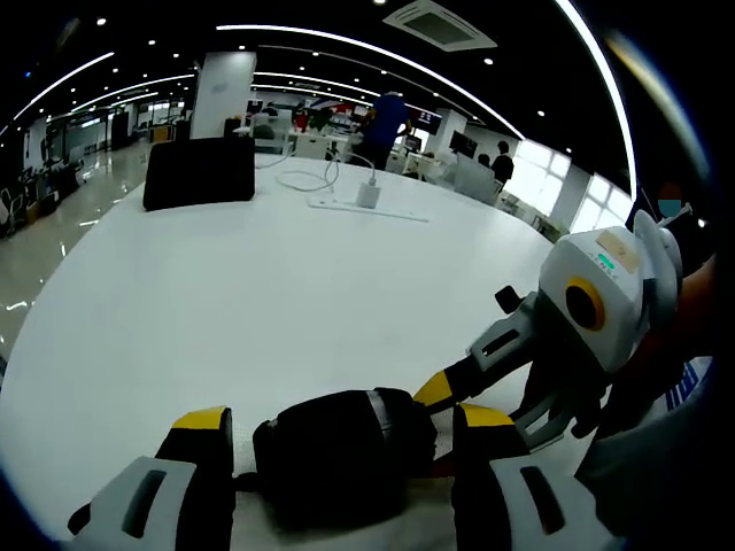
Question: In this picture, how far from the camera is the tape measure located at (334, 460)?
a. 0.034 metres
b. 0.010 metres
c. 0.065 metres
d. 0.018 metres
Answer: c.

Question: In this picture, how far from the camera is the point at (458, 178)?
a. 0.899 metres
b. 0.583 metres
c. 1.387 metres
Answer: c.

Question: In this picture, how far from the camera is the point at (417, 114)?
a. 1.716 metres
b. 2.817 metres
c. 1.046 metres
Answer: b.

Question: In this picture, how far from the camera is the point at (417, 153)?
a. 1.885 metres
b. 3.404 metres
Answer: b.

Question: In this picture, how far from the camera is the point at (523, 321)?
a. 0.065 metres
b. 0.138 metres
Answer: b.

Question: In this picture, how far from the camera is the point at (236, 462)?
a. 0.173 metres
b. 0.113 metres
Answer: b.

